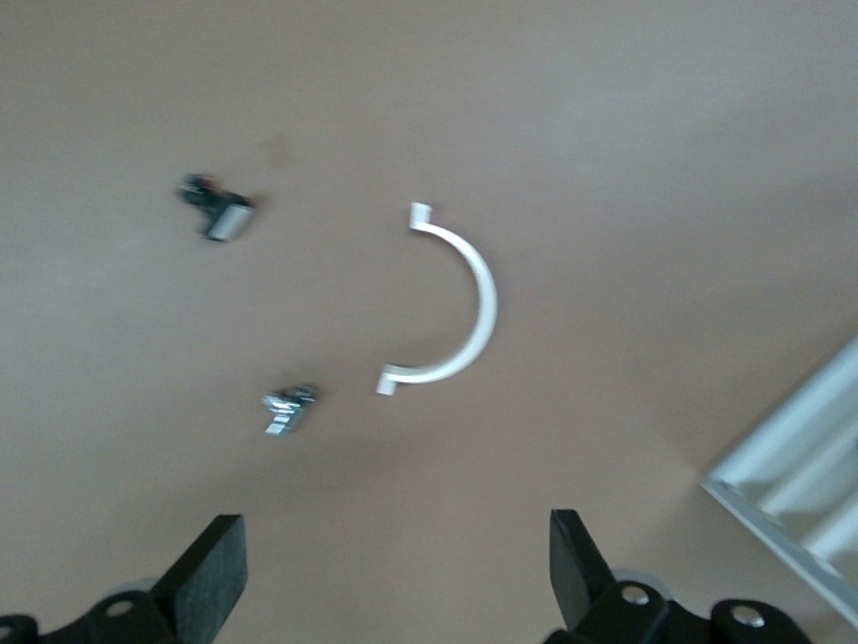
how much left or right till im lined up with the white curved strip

Around 2.9 cm left.

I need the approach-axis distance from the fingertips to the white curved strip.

Estimated 36.4 cm.

